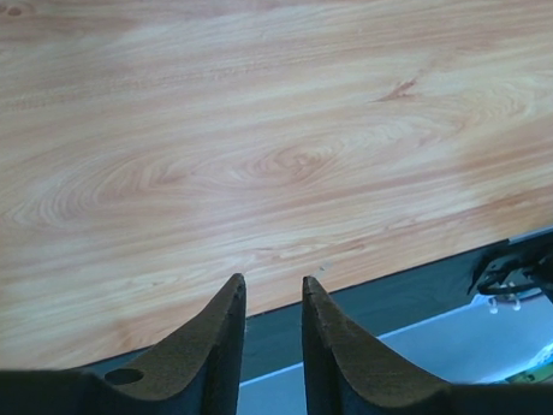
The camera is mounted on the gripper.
> Between pixel (37, 25) and pixel (203, 321), which is nearer the lens?
pixel (203, 321)
> What's the range from the camera to pixel (136, 136), in inches? Roughly is fine. Number only.
9
> What's the distance from my viewpoint to pixel (486, 98), in inches? Roughly is fine. Number only.
12
> How much distance separates the camera from pixel (427, 126), in inches? Roughly is fine. Number only.
12
> Roughly how far is pixel (136, 136) from pixel (3, 327) in the actual scene, in inches? Roughly is fine. Number only.
6
> Is it more than 4.7 in from the camera to pixel (3, 327)?
yes
